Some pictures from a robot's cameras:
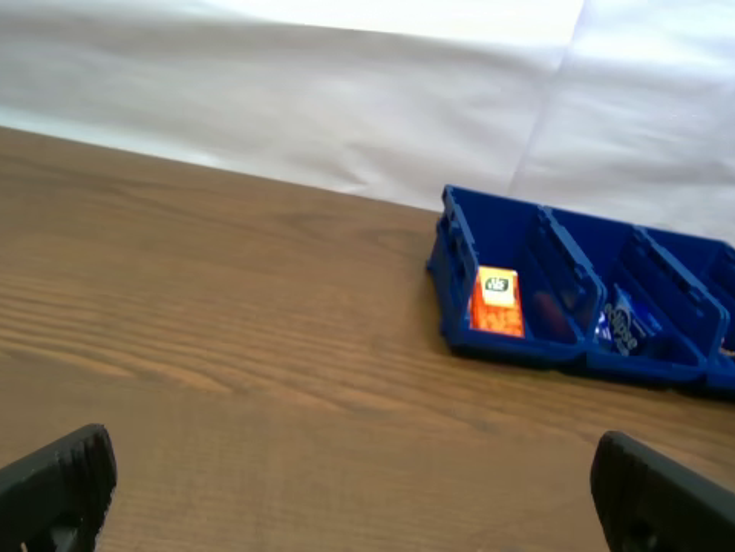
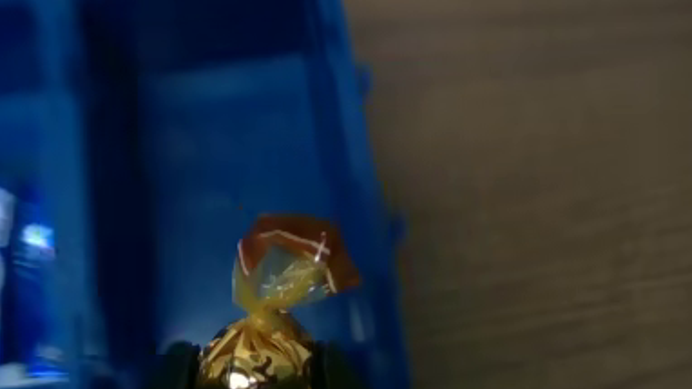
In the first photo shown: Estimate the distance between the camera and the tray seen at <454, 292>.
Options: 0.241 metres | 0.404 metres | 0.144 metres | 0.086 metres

0.404 metres

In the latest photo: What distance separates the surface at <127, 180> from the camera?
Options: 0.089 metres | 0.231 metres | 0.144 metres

0.231 metres

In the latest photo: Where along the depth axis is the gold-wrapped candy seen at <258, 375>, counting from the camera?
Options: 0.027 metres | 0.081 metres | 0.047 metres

0.081 metres

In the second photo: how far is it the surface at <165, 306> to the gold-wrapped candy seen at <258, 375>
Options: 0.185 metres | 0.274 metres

0.185 metres

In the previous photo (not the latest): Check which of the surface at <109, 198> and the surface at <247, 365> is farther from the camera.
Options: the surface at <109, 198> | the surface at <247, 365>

the surface at <109, 198>

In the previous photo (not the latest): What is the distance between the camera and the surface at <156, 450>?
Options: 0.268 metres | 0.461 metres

0.268 metres

